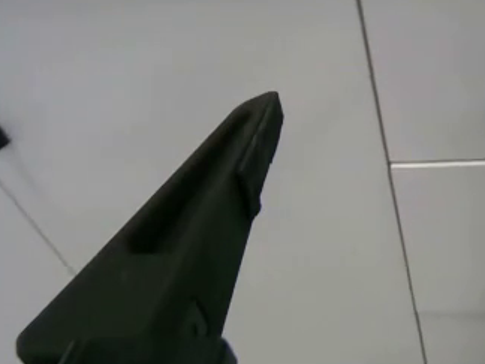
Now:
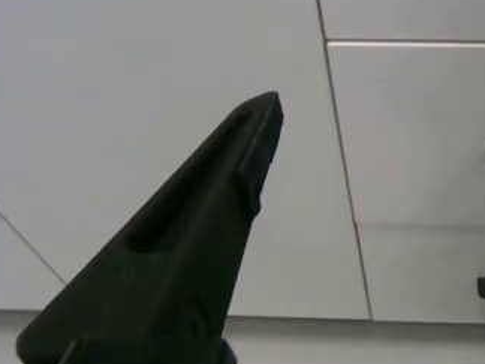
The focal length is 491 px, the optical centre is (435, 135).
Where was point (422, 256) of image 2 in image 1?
[480, 342]
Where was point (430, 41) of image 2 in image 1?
[480, 161]
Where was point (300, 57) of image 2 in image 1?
[369, 179]
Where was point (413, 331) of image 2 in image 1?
out of view
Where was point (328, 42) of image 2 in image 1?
[391, 164]
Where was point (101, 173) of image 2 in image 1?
hidden
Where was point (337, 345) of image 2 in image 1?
out of view
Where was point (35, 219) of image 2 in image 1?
hidden
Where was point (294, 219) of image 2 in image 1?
[362, 311]
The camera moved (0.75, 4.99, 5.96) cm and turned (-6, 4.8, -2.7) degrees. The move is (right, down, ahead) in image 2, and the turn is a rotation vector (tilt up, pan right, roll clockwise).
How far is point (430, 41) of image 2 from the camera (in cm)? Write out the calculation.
Same point in image 1: (480, 161)
Lens distortion: small
Without the rotation = (480, 161) rotated by (6, -4.8, 2.7) degrees = (439, 111)
Parallax in y = 111 - 41 = 70 px
Pixels from centre = 111 - 135 = -24 px
Depth = (focal length * move down - pixels from centre * move ahead) / parallax = (491 * 4.99 - (-24) * 5.96) / 70 = (2450.09 - (-143.04)) / 70 = 2593.13 / 70 = 37.0 cm
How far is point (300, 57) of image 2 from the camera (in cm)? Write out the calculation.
Same point in image 1: (369, 179)
Lens distortion: small
Without the rotation = (369, 179) rotated by (6, -4.8, 2.7) degrees = (326, 124)
Parallax in y = 124 - 57 = 67 px
Pixels from centre = 124 - 135 = -11 px
Depth = (focal length * move down - pixels from centre * move ahead) / parallax = (491 * 4.99 - (-11) * 5.96) / 67 = (2450.09 - (-65.56)) / 67 = 2515.65 / 67 = 37.5 cm
